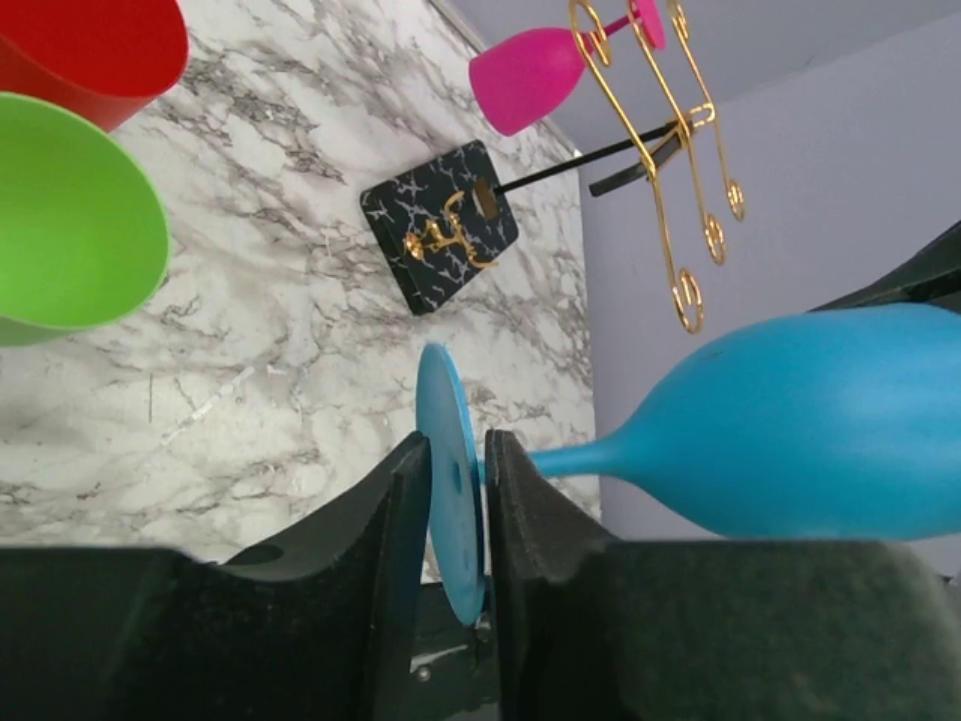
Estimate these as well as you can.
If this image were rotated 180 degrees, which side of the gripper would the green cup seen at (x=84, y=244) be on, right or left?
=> right
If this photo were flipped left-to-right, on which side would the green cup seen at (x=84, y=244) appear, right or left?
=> right
